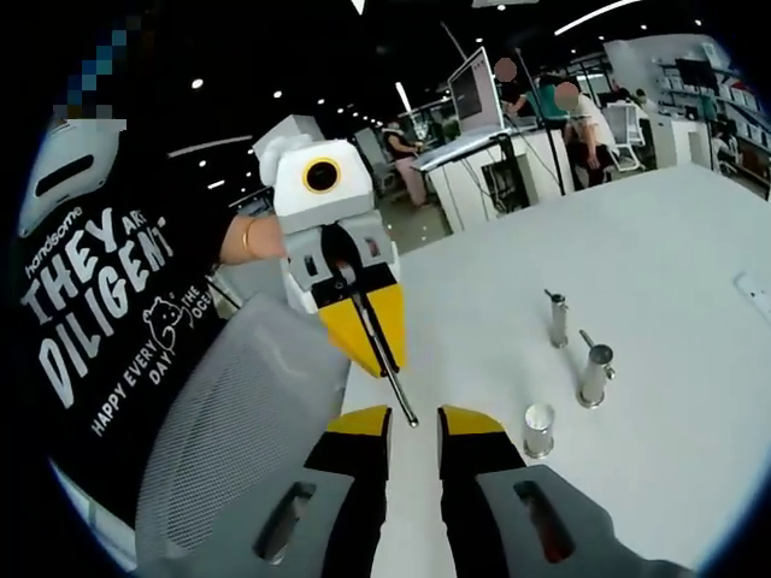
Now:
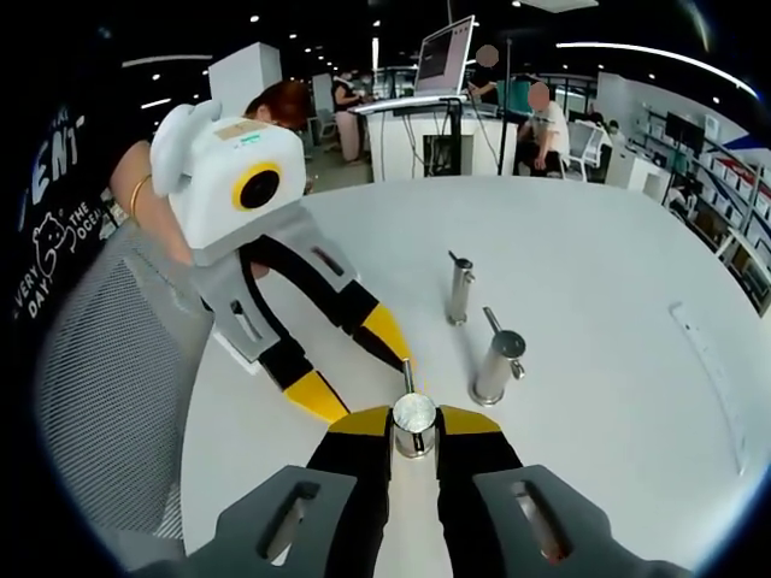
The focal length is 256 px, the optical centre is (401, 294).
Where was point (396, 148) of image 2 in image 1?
[464, 191]
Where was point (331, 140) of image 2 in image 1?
[394, 190]
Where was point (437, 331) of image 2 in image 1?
[546, 354]
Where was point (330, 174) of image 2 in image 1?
[404, 221]
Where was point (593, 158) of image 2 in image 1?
[636, 137]
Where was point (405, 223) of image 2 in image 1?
[497, 265]
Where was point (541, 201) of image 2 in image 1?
[605, 211]
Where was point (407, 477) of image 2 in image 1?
hidden
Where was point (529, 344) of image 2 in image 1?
[619, 350]
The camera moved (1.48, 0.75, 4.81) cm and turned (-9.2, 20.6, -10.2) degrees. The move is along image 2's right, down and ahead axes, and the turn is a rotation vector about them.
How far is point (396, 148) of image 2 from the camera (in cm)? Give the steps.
In image 1: (464, 191)
Lens distortion: too large to triangulate
Estimated depth ≈ 165.6 cm
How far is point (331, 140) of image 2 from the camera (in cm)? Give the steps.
In image 1: (394, 190)
Lens distortion: too large to triangulate
Estimated depth ≈ 391.3 cm
